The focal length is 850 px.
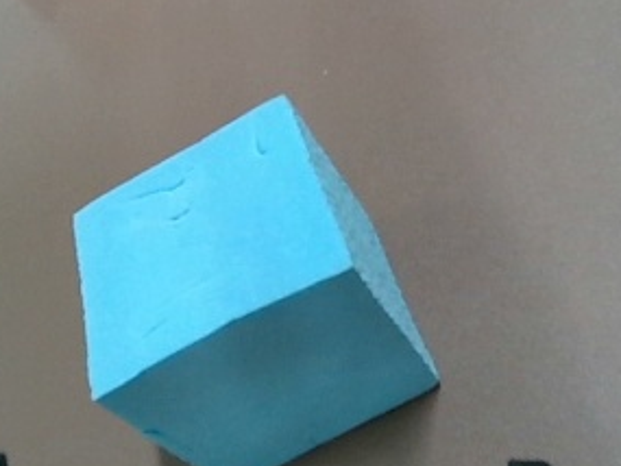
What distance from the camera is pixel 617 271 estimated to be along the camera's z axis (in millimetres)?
211

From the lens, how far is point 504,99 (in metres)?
0.255

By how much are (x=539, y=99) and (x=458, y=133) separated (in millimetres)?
26

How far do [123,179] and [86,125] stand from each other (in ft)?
0.138

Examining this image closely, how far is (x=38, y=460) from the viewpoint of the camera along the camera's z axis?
10.01 inches

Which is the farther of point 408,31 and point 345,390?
point 408,31

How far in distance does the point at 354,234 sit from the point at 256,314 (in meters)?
0.034

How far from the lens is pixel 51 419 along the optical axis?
0.261m

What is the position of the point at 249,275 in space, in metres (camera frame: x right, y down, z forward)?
(-0.013, 0.009, 0.180)

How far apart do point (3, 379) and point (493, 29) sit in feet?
0.647

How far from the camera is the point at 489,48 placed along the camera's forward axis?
0.269 m

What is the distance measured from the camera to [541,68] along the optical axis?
25.6 centimetres

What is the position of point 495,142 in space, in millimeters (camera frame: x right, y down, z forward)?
(55, -27, 248)

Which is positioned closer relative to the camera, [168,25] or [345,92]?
[345,92]

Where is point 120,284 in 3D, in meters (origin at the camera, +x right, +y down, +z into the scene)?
(-0.043, 0.011, 0.194)

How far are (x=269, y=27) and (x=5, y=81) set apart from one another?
13.6 centimetres

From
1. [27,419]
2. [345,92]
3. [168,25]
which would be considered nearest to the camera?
[27,419]

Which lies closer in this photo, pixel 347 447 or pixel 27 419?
pixel 347 447

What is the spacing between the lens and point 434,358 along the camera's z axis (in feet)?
0.719

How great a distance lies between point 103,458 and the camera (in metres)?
0.245

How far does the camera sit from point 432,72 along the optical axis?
0.898 ft

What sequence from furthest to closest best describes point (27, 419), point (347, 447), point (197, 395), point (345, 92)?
point (345, 92) → point (27, 419) → point (347, 447) → point (197, 395)

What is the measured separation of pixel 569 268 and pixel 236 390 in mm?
90
